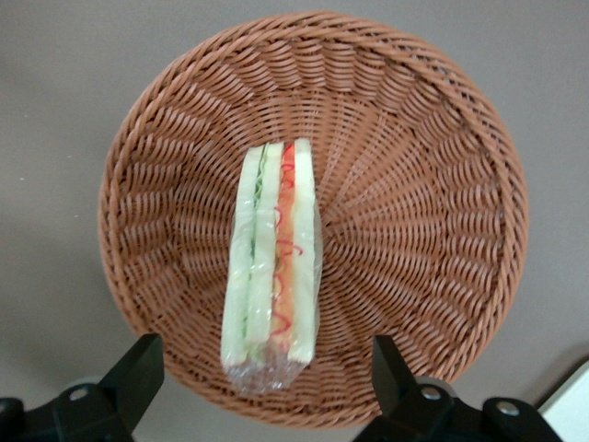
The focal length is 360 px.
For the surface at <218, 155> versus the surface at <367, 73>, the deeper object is the surface at <218, 155>.
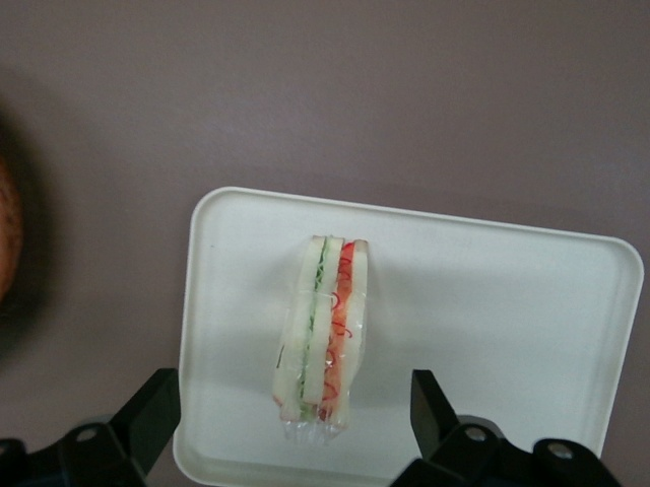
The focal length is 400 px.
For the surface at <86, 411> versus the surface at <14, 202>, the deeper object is the surface at <86, 411>.
